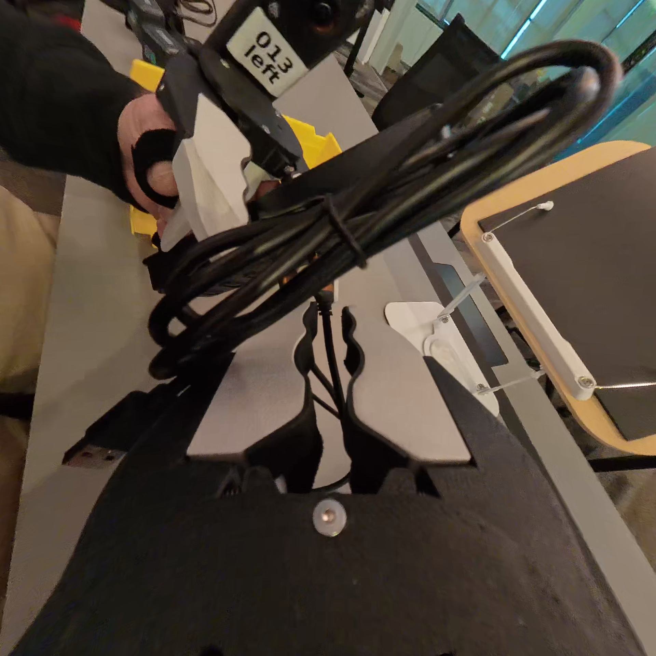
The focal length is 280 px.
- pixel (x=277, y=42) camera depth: 15.6 centimetres
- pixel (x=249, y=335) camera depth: 7.3 centimetres
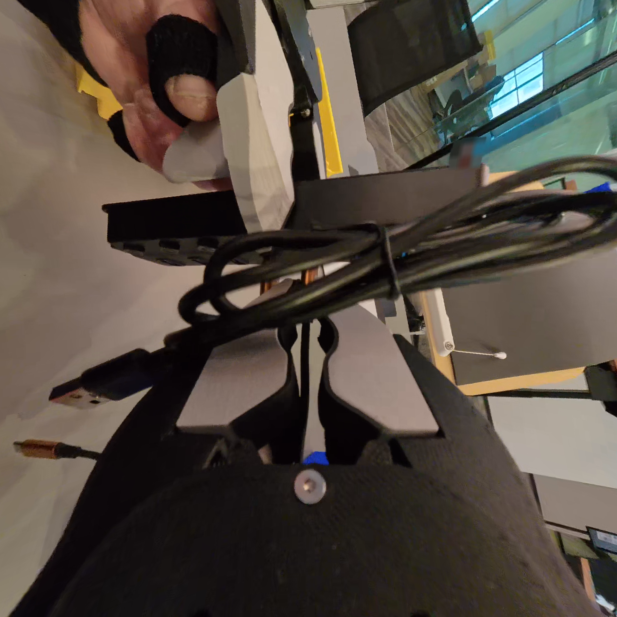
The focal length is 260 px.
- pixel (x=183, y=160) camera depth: 10.7 centimetres
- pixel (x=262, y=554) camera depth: 4.1 centimetres
